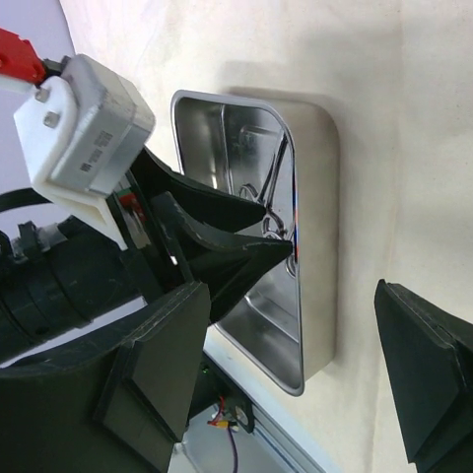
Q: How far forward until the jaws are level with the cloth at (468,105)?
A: 7.7 cm.
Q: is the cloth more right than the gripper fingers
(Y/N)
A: Y.
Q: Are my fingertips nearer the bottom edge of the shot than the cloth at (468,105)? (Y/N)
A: Y.
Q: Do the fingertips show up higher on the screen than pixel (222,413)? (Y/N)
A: Y.
